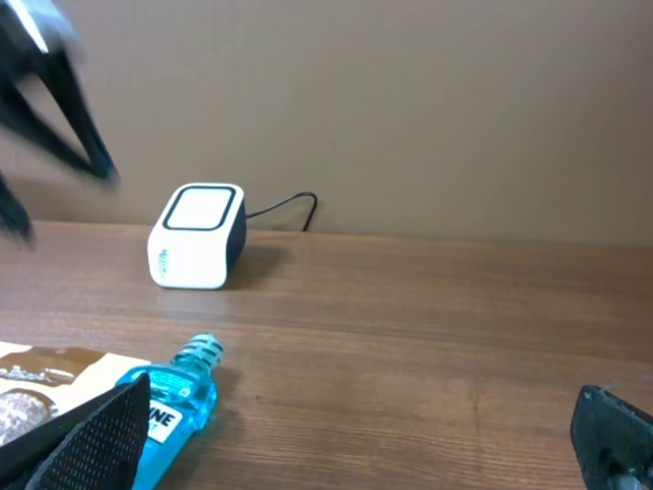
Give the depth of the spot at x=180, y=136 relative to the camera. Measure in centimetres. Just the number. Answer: 62.3
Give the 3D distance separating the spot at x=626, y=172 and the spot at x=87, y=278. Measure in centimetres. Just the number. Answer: 67.6
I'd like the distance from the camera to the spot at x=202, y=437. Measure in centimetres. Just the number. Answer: 32.0
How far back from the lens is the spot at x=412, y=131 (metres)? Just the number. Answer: 0.562
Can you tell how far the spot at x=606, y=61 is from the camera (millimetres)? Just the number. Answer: 486
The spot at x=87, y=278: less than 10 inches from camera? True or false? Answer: false
